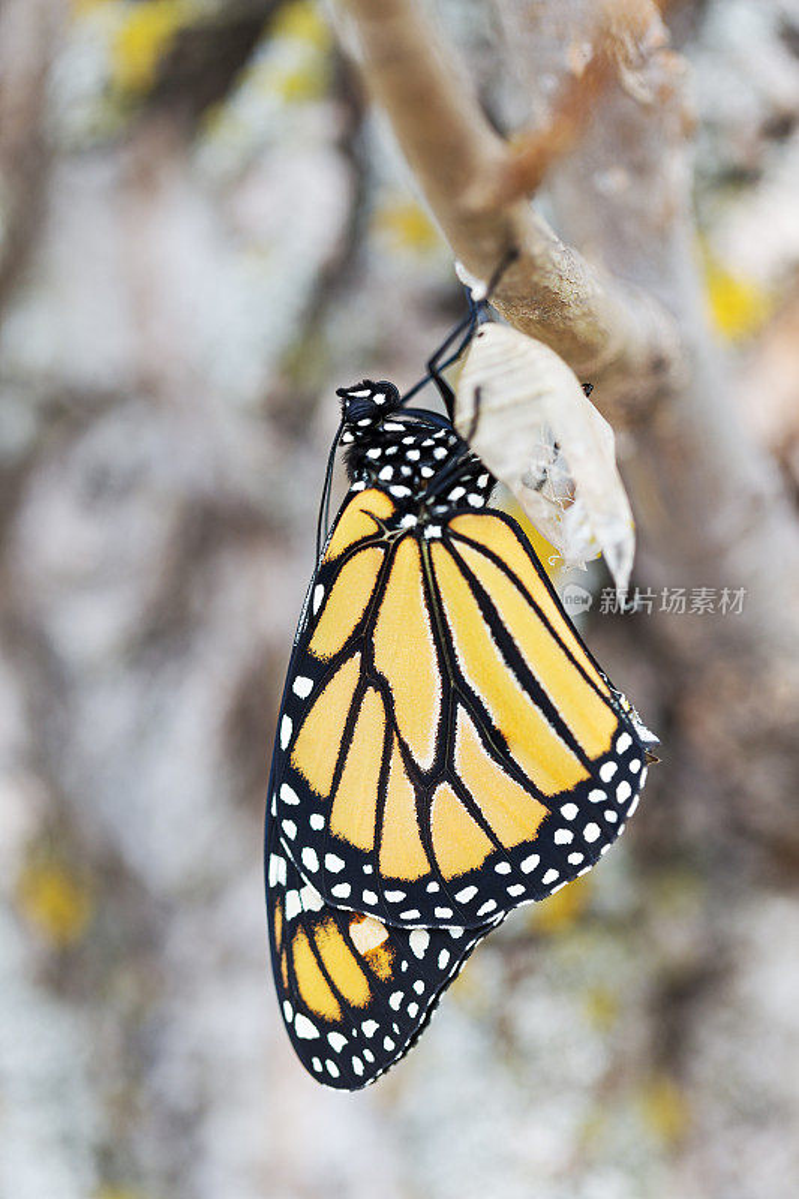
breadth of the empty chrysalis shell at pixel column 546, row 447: 10 millimeters
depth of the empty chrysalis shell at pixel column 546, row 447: 94 millimeters
